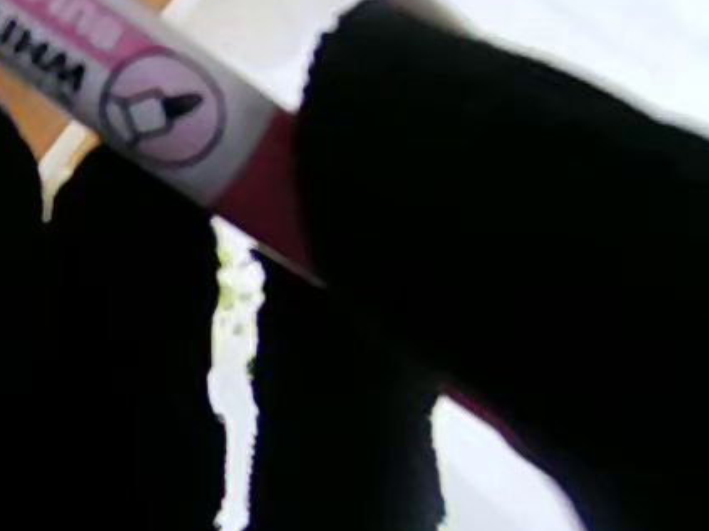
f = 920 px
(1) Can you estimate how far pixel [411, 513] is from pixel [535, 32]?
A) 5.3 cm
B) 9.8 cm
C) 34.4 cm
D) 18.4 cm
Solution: D)
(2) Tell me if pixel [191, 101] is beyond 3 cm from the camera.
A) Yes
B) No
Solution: A)
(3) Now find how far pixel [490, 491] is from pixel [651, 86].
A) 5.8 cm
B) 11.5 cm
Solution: B)
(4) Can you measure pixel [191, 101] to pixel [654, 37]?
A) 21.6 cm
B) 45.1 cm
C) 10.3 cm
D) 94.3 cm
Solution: A)
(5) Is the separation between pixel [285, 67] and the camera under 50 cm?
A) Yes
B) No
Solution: A)
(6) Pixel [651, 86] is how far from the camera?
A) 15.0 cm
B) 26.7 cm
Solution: B)
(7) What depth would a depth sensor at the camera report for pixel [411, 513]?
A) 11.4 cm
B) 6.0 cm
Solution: A)
